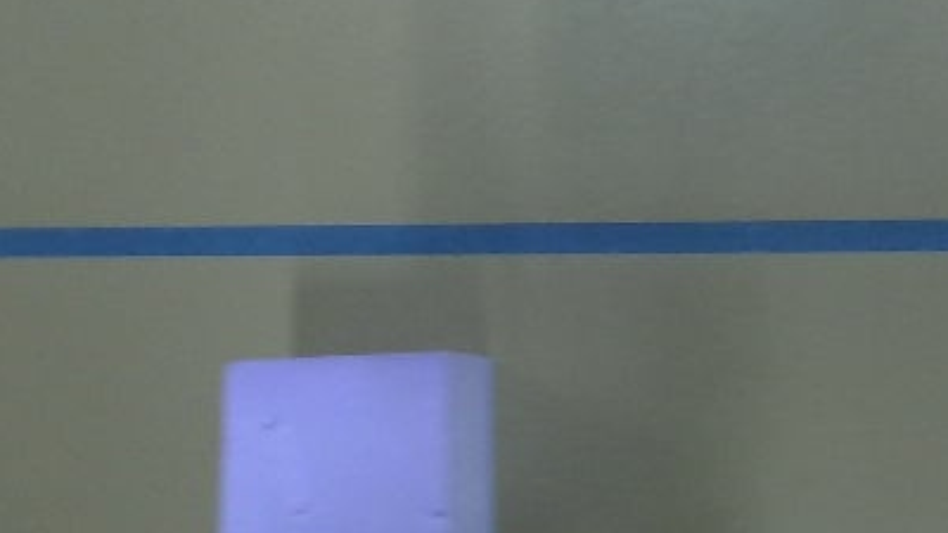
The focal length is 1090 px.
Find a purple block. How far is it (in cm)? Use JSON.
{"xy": [354, 458], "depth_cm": 30.6}
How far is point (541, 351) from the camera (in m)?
0.366
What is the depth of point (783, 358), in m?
0.360
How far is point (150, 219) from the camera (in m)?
0.381
